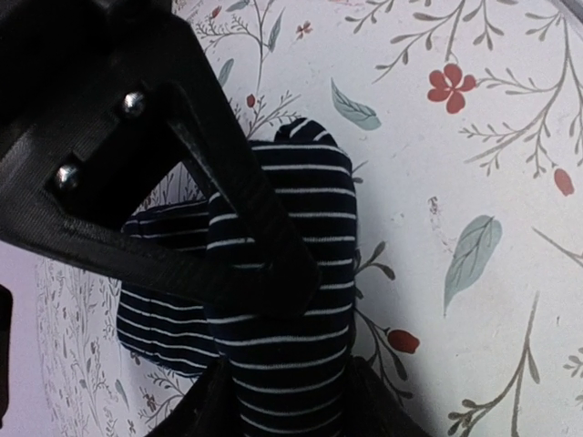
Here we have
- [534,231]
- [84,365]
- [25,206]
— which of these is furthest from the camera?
[84,365]

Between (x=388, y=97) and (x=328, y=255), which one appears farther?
(x=388, y=97)

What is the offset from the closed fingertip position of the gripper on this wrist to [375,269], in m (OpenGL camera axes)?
(0.028, 0.033, -0.004)

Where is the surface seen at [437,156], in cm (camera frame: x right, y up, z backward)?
(4.8, 1.9, -9.1)

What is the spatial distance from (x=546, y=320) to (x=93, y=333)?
12.08 inches

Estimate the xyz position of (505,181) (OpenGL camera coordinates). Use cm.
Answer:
(6.5, 1.0, -7.7)

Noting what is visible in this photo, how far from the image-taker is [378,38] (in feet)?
0.361

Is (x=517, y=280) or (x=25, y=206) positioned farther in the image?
(x=517, y=280)

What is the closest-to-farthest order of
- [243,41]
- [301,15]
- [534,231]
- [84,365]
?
[534,231] → [301,15] → [243,41] → [84,365]

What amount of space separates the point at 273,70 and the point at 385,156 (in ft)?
0.250

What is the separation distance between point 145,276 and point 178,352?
9.1 cm

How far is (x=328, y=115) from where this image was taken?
119 mm

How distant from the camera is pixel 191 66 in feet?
0.218

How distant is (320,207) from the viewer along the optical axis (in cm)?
8.3

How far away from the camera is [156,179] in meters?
0.094

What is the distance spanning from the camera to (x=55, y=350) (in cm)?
31.7

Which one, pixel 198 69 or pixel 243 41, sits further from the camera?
pixel 243 41

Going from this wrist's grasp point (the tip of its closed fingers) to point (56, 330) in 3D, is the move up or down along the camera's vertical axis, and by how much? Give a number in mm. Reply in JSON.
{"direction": "down", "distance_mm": 102}

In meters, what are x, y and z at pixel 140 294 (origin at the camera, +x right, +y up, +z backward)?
(-0.071, -0.039, -0.135)

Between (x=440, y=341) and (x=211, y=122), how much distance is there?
0.089m

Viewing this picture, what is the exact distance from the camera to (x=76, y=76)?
0.167ft

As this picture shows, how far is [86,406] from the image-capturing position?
0.772ft

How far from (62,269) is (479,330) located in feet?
1.351

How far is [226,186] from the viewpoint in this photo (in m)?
0.071

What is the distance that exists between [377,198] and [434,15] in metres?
0.078

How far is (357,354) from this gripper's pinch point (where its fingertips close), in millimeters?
23

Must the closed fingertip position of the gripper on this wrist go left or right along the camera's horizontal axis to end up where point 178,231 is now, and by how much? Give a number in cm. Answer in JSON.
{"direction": "left", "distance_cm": 4.6}
